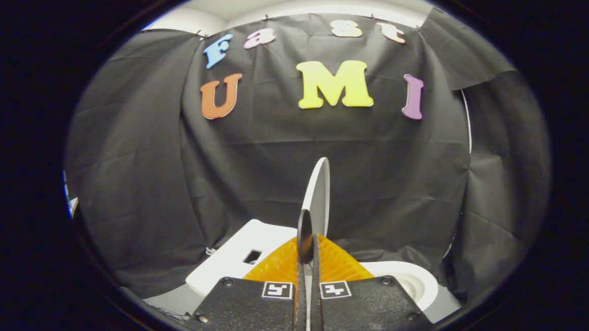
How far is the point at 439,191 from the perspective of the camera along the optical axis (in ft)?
2.296

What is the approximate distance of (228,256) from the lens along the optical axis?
33.3 centimetres

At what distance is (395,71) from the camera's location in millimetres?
644

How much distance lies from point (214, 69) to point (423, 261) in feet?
7.005

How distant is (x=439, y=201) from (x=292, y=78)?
1.230 meters

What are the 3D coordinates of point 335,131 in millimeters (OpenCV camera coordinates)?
(213, -207, 838)

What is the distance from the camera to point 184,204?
102.8 centimetres

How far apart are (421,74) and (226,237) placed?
203.1 centimetres

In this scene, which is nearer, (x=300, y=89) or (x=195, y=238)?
(x=300, y=89)

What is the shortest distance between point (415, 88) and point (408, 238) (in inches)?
44.43

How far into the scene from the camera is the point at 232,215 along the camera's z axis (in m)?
1.150

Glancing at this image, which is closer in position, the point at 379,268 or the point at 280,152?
the point at 379,268

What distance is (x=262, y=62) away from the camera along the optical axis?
79.2 centimetres

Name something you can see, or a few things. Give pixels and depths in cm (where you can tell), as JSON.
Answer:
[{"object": "tank", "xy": [234, 255], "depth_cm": 34.3}, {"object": "glossy toilet seat", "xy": [413, 283]}, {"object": "toilet lid", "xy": [320, 196]}]

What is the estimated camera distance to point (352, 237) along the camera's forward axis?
99.5cm

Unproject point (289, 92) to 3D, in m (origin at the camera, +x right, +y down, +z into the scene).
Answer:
(-0.037, -0.462, 0.825)

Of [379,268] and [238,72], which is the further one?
[238,72]

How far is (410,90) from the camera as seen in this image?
65.6cm
